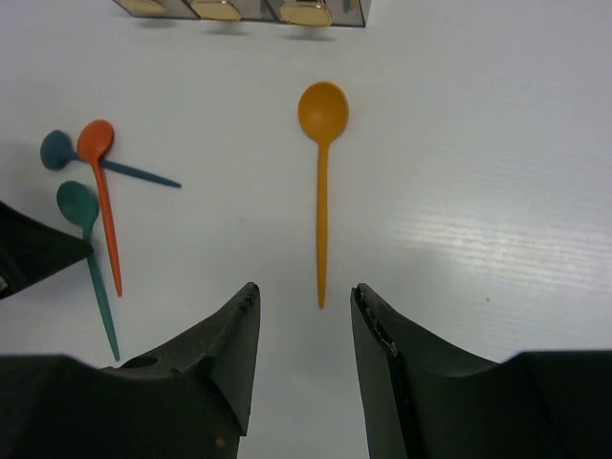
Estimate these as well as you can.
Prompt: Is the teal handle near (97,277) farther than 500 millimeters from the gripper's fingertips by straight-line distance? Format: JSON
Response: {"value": false}

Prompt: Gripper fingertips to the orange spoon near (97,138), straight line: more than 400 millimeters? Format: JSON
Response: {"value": false}

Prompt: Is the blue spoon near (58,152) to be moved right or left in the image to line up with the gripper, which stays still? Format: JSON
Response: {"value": "right"}

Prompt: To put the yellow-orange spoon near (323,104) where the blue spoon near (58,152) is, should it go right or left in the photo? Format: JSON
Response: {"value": "left"}

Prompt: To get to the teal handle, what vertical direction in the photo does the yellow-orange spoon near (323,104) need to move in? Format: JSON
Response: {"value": "down"}

